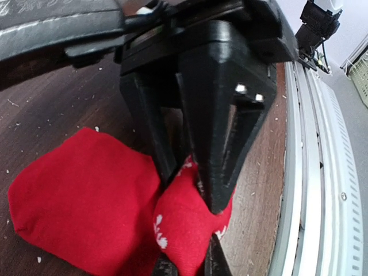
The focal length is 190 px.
Tell me if the tool tip is pointed at the red sock at (86, 190) with no more than 2.7 cm of miss. (yes/no) No.
Question for the scene: gripper goes 18 cm ahead in its facing direction — is the metal rail at (299, 172) still beyond it? (yes/no) No.
What distance along the pointing axis separates the jaws from the red sock at (86, 190)? In cm, please. 1.2 cm or so.
so is the metal rail at (299, 172) left of the tool tip or what
(yes/no) No.
